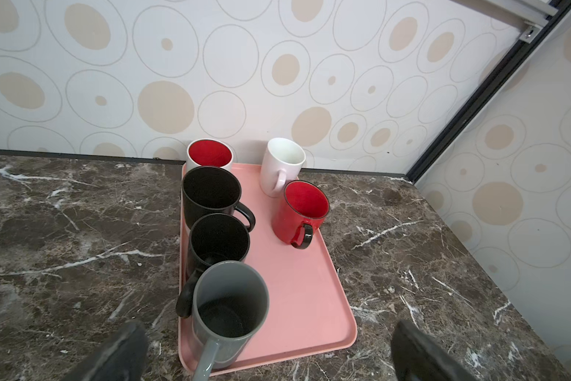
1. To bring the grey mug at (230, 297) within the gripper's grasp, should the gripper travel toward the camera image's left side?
yes
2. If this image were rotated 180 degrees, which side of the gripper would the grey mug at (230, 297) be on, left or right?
right
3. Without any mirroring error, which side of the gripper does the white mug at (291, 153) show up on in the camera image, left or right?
right
